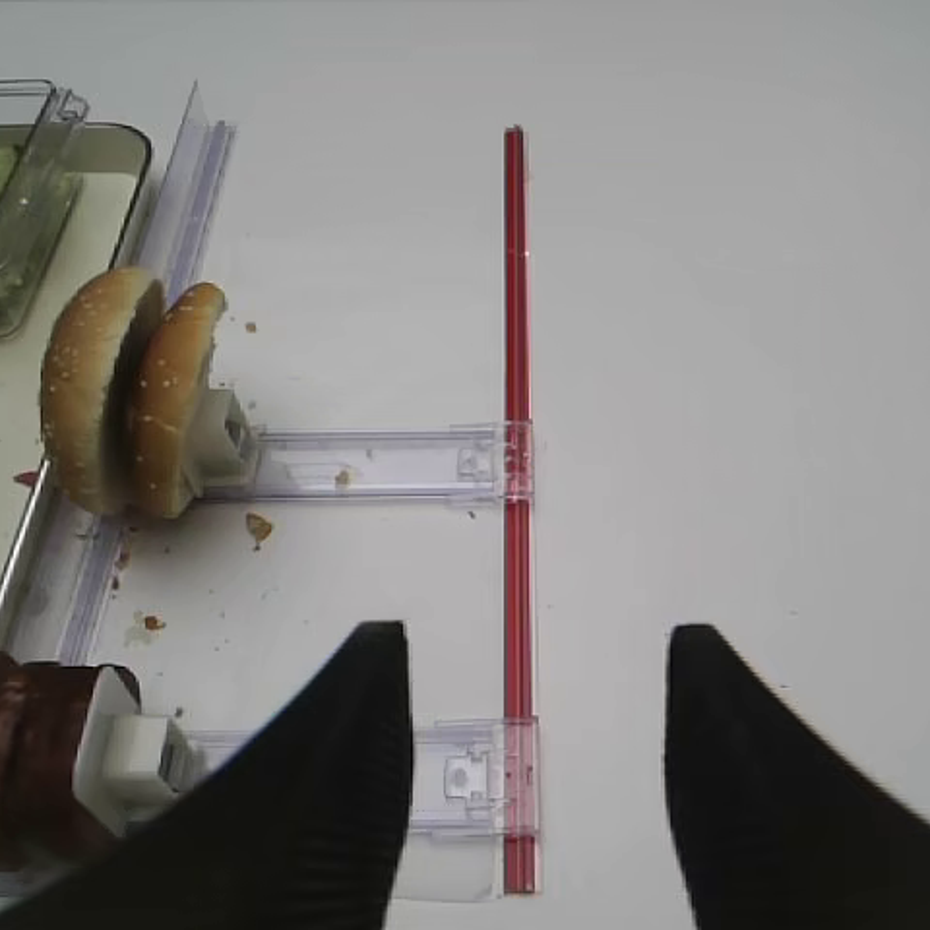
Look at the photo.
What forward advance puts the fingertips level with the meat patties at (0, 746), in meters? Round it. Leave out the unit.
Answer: 0.09
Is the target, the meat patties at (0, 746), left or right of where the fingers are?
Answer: left
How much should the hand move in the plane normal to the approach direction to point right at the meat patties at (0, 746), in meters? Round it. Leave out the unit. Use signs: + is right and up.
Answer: -0.13, -0.08
